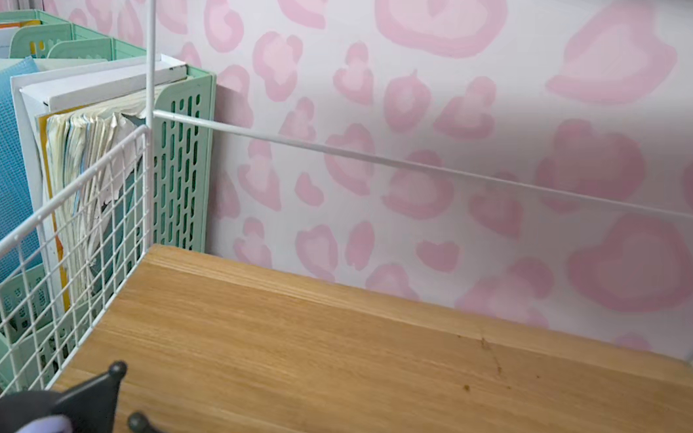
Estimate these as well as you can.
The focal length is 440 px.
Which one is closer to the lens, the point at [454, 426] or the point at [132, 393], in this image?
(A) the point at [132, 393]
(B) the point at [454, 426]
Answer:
A
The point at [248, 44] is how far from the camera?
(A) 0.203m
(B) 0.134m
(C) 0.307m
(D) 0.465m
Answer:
D
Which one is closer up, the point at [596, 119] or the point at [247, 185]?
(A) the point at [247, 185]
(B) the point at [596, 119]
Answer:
B
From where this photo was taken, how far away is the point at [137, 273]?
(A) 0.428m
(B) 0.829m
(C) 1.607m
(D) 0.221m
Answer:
D
